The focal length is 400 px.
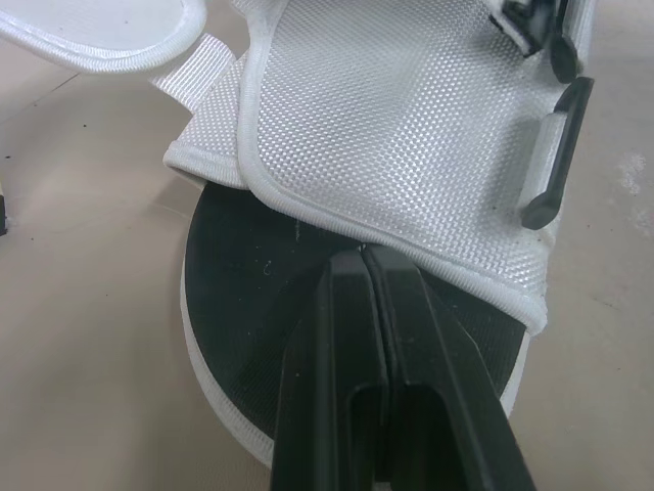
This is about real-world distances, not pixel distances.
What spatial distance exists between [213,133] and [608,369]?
120 millimetres

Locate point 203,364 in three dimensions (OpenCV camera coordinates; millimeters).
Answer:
(-28, 26, 89)

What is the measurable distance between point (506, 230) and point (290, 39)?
0.083m

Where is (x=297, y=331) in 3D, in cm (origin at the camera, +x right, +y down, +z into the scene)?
(-0.5, 1.4, 6.6)

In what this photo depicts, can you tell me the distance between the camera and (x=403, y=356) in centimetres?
5.8

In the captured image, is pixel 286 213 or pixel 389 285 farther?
pixel 286 213

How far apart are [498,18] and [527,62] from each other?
1.4cm

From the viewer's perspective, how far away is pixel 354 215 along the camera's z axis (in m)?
0.093

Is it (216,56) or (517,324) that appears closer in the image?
(517,324)

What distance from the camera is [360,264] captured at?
7.5cm

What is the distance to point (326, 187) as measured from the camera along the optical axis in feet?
0.312

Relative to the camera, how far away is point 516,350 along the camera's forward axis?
88 mm

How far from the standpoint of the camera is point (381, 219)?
0.092 metres

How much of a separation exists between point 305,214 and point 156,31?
80 mm

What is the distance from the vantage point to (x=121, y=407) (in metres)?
0.098

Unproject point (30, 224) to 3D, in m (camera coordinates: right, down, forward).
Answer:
(-0.103, -0.007, 0.138)

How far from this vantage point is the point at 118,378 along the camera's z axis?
0.103 m

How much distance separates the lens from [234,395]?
0.084m

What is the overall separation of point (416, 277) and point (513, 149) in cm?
5.1

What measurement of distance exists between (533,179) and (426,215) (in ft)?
0.087
